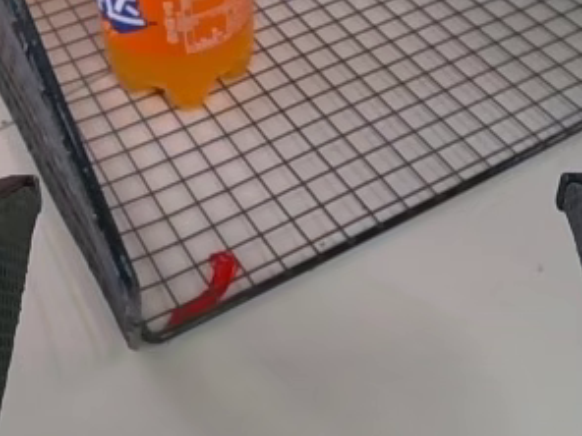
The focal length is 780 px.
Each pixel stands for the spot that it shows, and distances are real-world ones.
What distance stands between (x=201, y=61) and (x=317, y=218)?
76 millimetres

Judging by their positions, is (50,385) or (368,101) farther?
(368,101)

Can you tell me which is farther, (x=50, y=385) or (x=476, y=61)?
(x=476, y=61)

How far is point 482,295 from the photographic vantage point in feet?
0.852

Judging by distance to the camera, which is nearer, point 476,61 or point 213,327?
point 213,327

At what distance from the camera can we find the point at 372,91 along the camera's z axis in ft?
1.052

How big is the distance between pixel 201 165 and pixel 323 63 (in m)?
0.076

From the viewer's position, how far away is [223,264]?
26.5 centimetres

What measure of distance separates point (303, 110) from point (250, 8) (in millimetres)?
47

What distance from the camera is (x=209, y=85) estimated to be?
0.308 m

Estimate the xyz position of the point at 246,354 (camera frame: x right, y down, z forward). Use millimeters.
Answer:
(-15, 43, 248)

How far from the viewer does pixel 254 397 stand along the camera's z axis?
0.783 ft

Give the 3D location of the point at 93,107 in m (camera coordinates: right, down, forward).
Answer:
(-0.084, -0.047, 0.318)

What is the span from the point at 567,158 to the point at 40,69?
20.7 cm

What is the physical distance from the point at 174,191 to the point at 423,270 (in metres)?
0.095

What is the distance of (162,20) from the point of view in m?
0.272

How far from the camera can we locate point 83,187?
0.571ft

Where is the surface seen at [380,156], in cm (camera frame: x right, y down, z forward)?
(3.3, -2.4, 29.8)

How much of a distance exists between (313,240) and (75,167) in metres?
0.118

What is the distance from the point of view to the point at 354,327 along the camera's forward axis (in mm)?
253

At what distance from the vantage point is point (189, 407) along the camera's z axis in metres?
0.237
